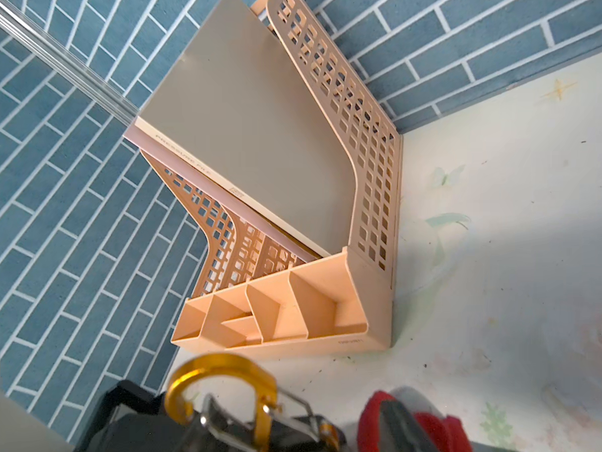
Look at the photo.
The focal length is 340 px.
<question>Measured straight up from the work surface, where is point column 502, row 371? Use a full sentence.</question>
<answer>Relative to the work surface, the height of point column 502, row 371 is 0 centimetres.</answer>
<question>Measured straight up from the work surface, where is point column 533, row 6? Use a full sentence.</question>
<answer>Point column 533, row 6 is 7 centimetres above the work surface.</answer>
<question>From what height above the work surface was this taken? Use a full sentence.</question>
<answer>The camera is 32 centimetres above the work surface.</answer>
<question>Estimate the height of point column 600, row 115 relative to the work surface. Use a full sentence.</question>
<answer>Relative to the work surface, the height of point column 600, row 115 is 0 centimetres.</answer>
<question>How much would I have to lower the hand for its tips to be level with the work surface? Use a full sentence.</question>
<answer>The tool tip's height over the work surface is 25 centimetres.</answer>
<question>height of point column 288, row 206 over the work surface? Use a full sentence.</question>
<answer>Point column 288, row 206 is 16 centimetres above the work surface.</answer>
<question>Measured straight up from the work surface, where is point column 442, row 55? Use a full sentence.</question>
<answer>Point column 442, row 55 is 7 centimetres above the work surface.</answer>
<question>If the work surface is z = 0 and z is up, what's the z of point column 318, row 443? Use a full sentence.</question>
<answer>Relative to the work surface, the height of point column 318, row 443 is 24 centimetres.</answer>
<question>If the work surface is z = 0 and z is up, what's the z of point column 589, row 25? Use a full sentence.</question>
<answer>Measured up from the work surface, point column 589, row 25 is at 2 centimetres.</answer>
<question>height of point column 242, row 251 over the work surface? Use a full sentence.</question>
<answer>Point column 242, row 251 is 7 centimetres above the work surface.</answer>
